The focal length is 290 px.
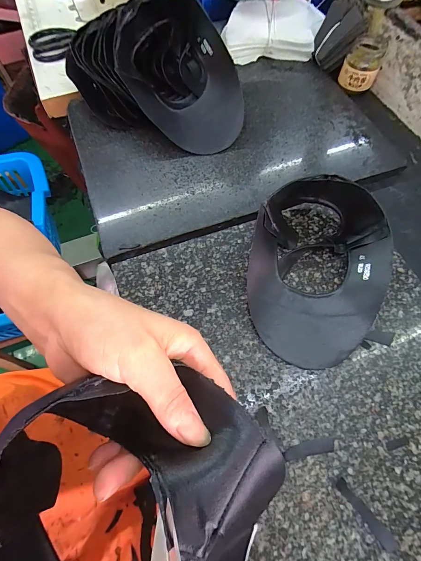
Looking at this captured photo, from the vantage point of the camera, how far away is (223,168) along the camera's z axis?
1.483ft

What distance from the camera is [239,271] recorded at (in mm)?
367

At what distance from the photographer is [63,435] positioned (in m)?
0.379

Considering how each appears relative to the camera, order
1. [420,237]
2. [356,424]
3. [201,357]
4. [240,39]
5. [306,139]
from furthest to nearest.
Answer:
[240,39], [306,139], [420,237], [356,424], [201,357]

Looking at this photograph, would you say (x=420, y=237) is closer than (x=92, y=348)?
No

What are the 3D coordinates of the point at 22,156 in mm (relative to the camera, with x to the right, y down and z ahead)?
(-433, -280, 651)

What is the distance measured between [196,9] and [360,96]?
32.4 centimetres

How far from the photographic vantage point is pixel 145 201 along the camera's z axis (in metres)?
0.423

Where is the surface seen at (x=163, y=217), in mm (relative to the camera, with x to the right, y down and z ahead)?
(-70, -88, 410)

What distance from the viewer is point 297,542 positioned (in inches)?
9.64

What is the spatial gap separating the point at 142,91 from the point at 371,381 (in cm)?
51.8

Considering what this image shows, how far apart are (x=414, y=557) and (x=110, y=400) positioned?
0.295 m

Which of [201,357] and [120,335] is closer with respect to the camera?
[120,335]

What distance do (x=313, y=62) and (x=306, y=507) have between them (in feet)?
2.315

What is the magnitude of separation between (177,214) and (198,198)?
4.0 cm

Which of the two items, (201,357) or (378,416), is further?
(378,416)

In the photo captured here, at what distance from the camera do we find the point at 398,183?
1.521ft

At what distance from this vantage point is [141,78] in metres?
0.467

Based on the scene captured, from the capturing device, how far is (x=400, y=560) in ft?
0.795

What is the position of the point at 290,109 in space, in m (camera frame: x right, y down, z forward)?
(0.134, -0.288, 0.511)

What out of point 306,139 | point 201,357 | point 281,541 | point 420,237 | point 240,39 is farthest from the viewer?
point 240,39

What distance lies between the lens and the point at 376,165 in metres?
0.458

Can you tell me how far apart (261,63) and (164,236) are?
437 millimetres
